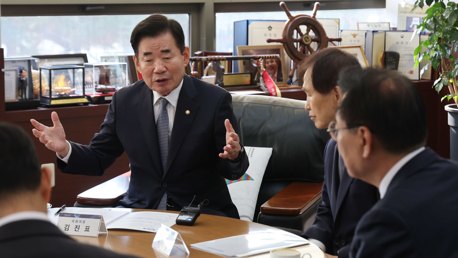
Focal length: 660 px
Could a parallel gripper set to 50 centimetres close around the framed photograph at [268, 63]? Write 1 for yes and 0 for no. 1
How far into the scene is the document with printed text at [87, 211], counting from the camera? Somewhere near 191 centimetres.
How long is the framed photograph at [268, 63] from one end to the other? It comes to about 33 centimetres.
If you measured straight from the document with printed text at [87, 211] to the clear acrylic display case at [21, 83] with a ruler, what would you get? It's about 96 centimetres.
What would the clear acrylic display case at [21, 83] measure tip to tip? Best guess, 21 centimetres.
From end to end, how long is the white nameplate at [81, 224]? It measures roughly 13 centimetres.
